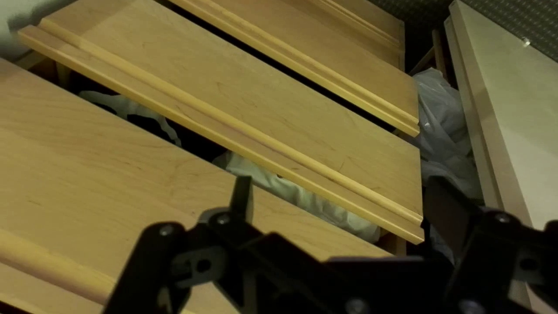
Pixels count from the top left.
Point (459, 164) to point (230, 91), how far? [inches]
25.1

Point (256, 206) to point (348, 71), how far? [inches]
16.0

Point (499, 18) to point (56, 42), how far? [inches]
51.5

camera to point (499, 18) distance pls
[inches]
43.9

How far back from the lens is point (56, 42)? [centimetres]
40.6

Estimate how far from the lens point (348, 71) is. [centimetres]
66.6

